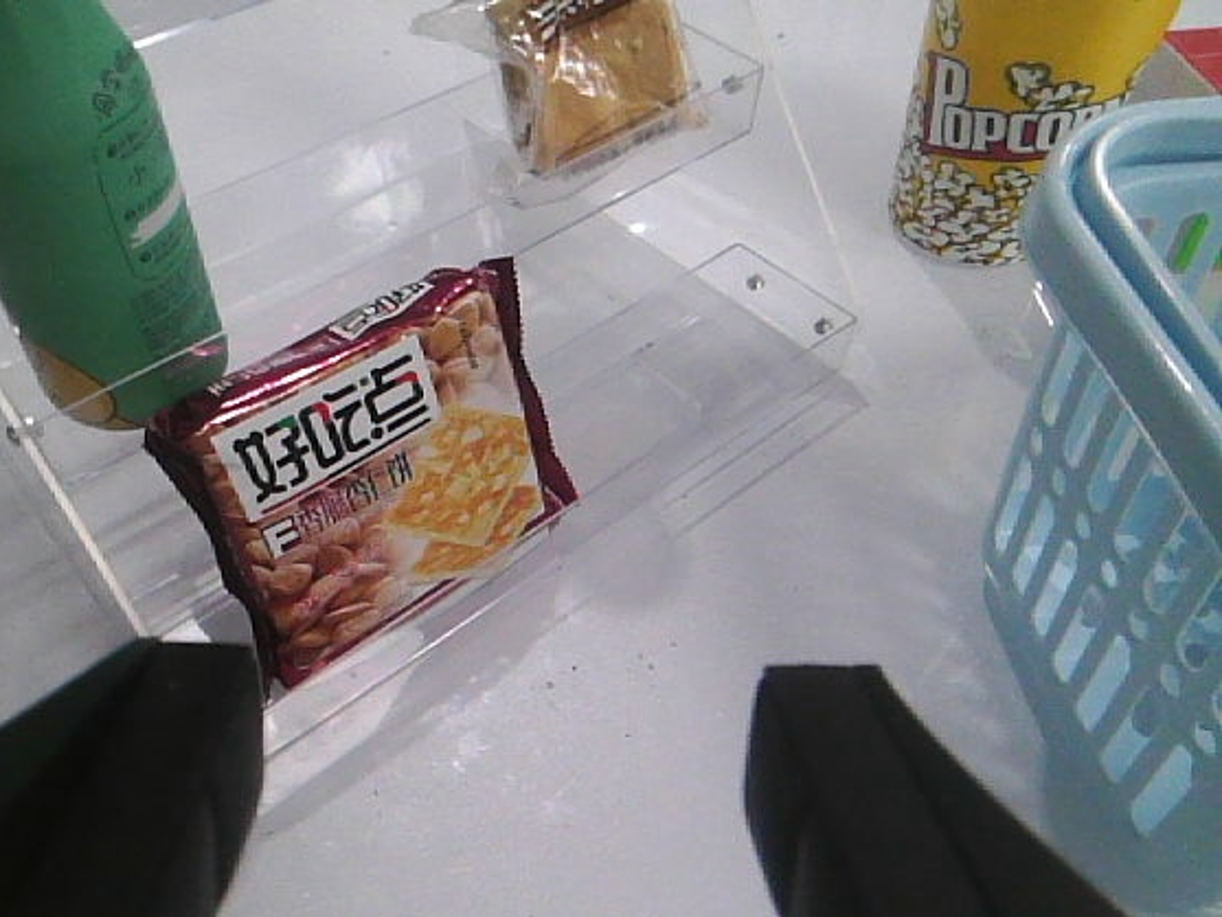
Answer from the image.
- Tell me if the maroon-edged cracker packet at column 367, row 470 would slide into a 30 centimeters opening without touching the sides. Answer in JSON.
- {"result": true}
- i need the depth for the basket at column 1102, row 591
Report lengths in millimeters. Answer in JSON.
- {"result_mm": 351}
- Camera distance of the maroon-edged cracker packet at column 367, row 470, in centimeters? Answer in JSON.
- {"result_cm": 38.2}
